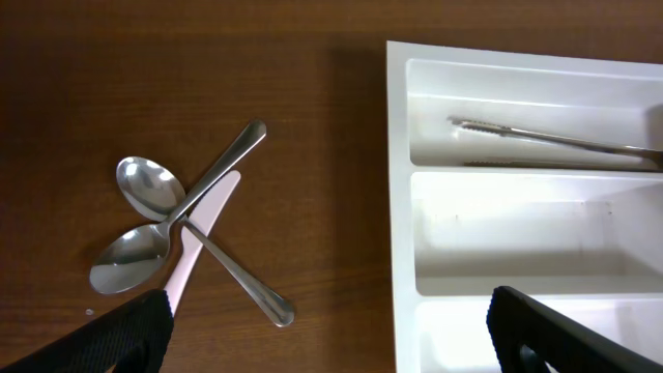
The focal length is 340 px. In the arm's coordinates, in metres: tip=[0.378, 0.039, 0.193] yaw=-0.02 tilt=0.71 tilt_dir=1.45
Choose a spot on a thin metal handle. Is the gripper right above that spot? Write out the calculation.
Thin metal handle: pixel (275, 306)
Where the gripper would land: (309, 283)
Error right in the image ≈ -0.028 m
Error up in the image ≈ -0.018 m
Image right, in the arm's axes = (cos(yaw), sin(yaw)) = (cos(-0.02), sin(-0.02)) = (1.000, -0.020)
Image up, in the arm's axes = (-sin(yaw), cos(yaw)) = (0.020, 1.000)
Move = error right · image right + error up · image up = -0.028 · (1.000, -0.020) + (-0.018) · (0.020, 1.000) = (-0.028, -0.017) m
Goal = tip + move = (0.378, 0.039) + (-0.028, -0.017) = (0.350, 0.022) m
Length of the move = √((-0.028)² + (-0.017)²) = 0.033 m
Lined up (within 0.02 m)? 0.033 ≥ 0.02, so no
